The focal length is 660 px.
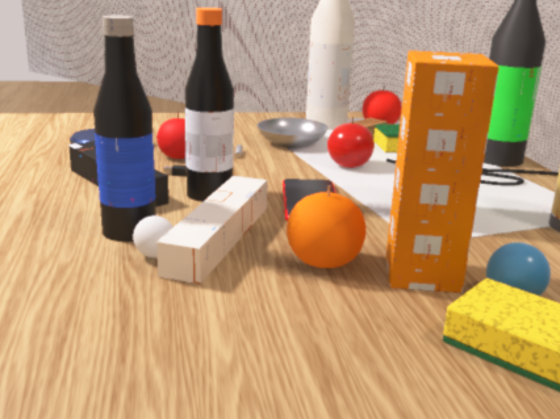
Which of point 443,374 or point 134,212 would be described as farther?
point 134,212

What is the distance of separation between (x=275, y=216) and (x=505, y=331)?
35.3 cm

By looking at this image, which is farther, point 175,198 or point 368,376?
point 175,198

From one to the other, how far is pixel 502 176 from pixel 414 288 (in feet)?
1.321

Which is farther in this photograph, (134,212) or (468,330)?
(134,212)

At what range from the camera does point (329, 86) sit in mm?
1164

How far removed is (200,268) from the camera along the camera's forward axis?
0.624m

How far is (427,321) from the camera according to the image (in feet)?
1.911

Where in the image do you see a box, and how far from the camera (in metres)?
[210,230], 0.655 metres

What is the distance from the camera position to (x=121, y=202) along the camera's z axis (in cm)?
69.7

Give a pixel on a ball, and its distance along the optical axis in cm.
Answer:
[150, 234], 65.6 cm

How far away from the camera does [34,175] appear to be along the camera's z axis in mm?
907

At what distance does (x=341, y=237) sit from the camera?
0.633 meters

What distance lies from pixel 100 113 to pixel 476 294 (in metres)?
0.401

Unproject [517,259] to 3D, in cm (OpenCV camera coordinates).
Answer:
(21.2, 4.5, 59.2)

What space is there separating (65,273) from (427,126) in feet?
1.209

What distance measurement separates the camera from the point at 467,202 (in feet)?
1.968

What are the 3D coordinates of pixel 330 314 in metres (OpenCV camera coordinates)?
(0.045, 0.094, 0.587)

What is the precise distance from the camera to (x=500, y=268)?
59.8 centimetres
